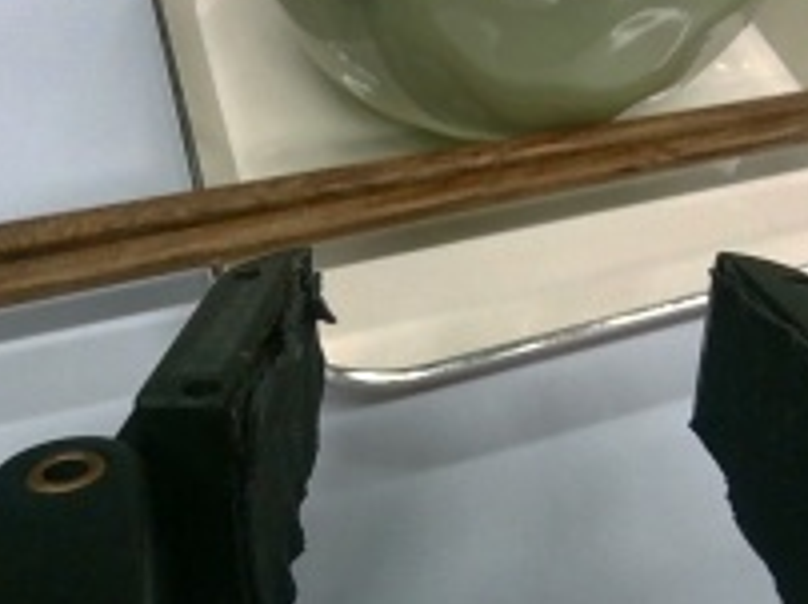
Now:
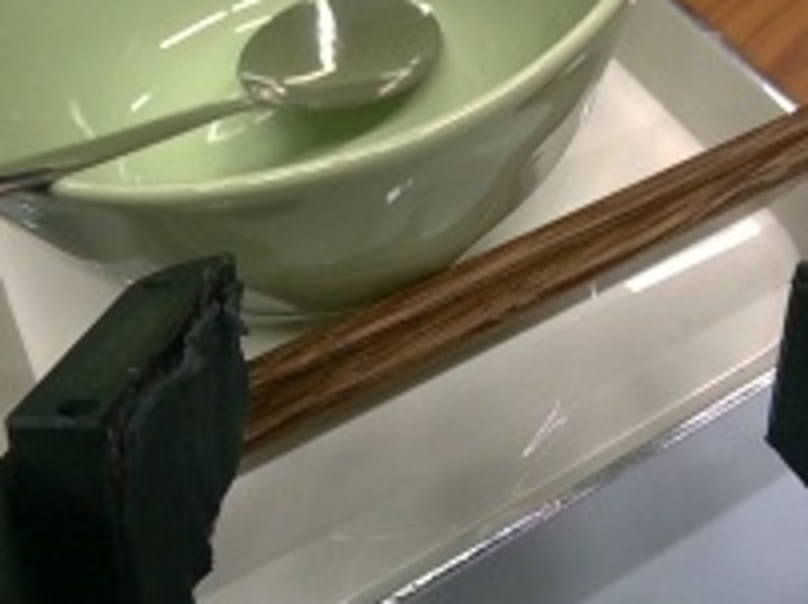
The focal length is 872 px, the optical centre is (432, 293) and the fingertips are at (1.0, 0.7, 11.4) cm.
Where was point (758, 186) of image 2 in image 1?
out of view
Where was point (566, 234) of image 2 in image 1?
[705, 119]
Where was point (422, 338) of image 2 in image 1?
[578, 165]
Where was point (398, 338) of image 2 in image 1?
[559, 161]
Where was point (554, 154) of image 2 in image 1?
[704, 59]
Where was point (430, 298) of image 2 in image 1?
[586, 140]
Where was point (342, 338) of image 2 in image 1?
[513, 151]
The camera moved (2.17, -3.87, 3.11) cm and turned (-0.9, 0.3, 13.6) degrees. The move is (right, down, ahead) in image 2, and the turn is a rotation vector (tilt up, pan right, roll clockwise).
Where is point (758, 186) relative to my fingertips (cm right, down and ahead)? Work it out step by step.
Match in image 1: out of view, so can't triangulate
Depth: about 14.4 cm
Right of the camera = (x - centre x) * depth / focal length = (758 - 432) * 14.4 / 872 = 5.4 cm
Down from the camera = (y - centre y) * depth / focal length = (186 - 293) * 14.4 / 872 = -1.8 cm
From the fingertips = (right, down, depth) - fingertips = (5.4, -1.8, 14.4) - (1.0, 0.7, 11.4) = (4.4, -2.5, 3.0) cm
Between the fingers? no
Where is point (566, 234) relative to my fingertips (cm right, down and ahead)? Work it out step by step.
Match in image 1: (705, 119)
Lens distortion: small
Corrected for the turn = (705, 119) rotated by (0.9, -0.3, -13.6) degrees = (651, 46)
Parallax in y = 46 - 234 = -188 px
Pixels from centre = 46 - 293 = -247 px
Depth = (focal length * move down - pixels from centre * move ahead) / parallax = (872 * (-3.87) - (-247) * 3.11) / (-188) = (-3374.64 - (-768.17)) / (-188) = -2606.47 / (-188) = 13.9 cm
Right of the camera = (x - centre x) * depth / focal length = (566 - 432) * 13.9 / 872 = 2.1 cm
Down from the camera = (y - centre y) * depth / focal length = (234 - 293) * 13.9 / 872 = -0.9 cm
From the fingertips = (right, down, depth) - fingertips = (2.1, -0.9, 13.9) - (1.0, 0.7, 11.4) = (1.1, -1.6, 2.5) cm
Between the fingers? no
